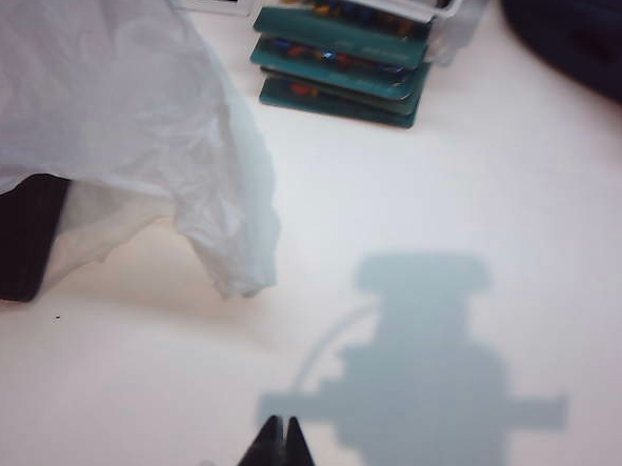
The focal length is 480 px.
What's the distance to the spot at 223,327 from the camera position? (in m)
0.350
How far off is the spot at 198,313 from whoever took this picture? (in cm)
35.6
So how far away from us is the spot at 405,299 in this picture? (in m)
0.337
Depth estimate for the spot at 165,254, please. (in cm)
37.4
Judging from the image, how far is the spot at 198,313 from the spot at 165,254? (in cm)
5.5
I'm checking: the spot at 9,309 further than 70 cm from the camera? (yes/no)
No.
